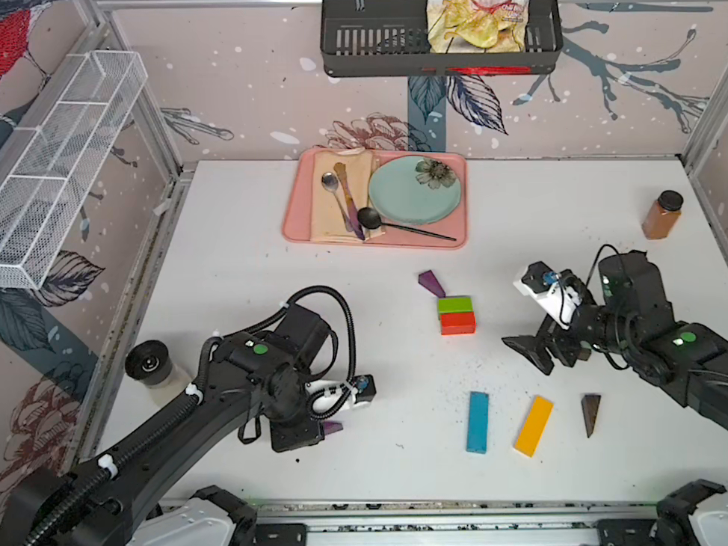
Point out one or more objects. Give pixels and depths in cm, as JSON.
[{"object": "green rectangular block", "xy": [445, 304], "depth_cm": 98.3}, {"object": "purple triangle block upright", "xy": [427, 279], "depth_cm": 100.6}, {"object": "yellow long block", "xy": [531, 433], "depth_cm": 85.2}, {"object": "black lid shaker jar", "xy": [155, 365], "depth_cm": 81.0}, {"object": "dark brown triangle block", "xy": [590, 402], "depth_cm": 85.9}, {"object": "gold purple knife", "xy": [339, 167], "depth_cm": 121.6}]
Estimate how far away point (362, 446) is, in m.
0.842
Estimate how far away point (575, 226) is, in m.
1.108
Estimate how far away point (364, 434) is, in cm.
84.9
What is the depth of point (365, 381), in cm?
73.3
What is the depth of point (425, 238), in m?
1.091
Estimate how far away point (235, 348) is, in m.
0.598
